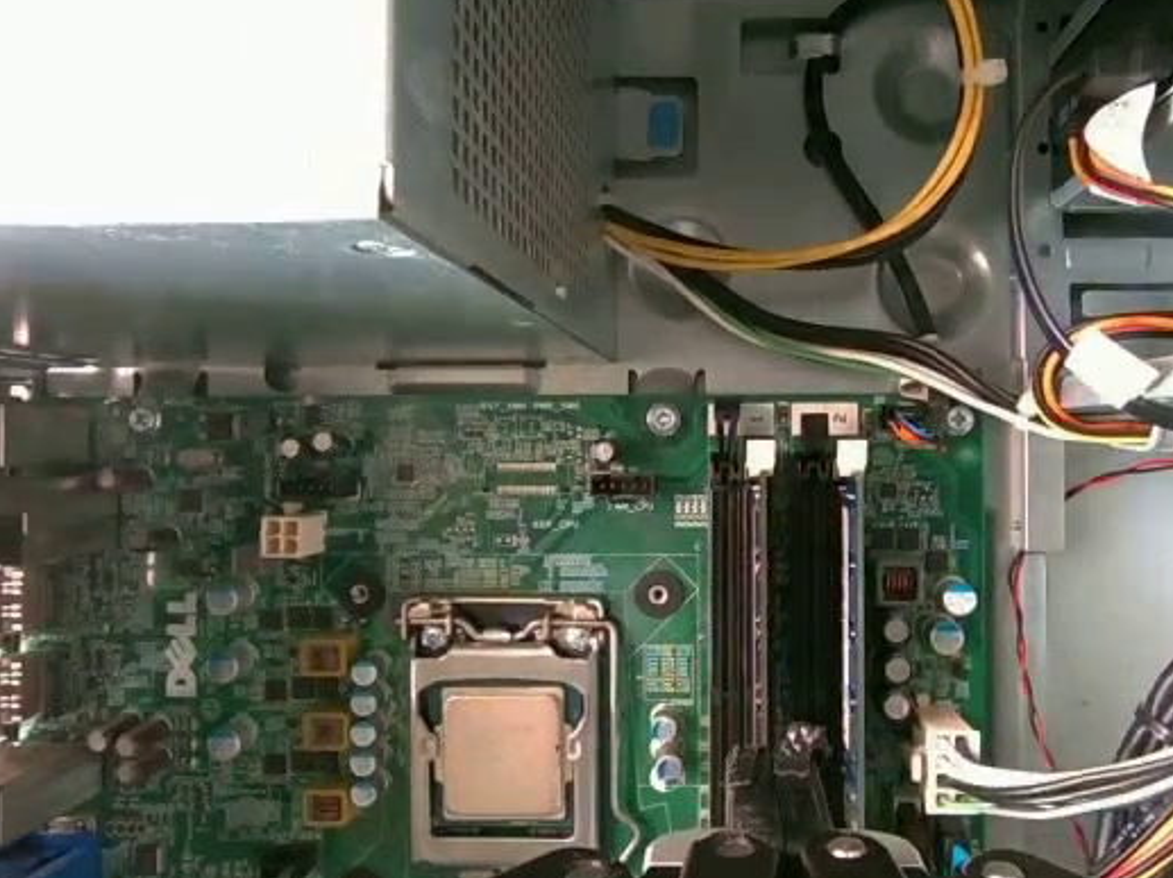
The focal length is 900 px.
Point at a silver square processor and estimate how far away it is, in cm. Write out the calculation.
Pixel: (500, 733)
Edge pixels: (500, 689), (503, 820)
Apparent size = sqrt((503 - 500)^2 + (820 - 689)^2) = 131 px
True size: about 3.2 cm
Distance from the camera = focal length * true size / apparent size = 900 * 3.2 / 131 = 22.0 cm
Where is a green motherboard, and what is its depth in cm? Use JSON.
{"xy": [384, 647], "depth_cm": 22.2}
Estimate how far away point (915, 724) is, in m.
0.209
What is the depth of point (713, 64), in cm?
23.5
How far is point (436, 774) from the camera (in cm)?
21.8
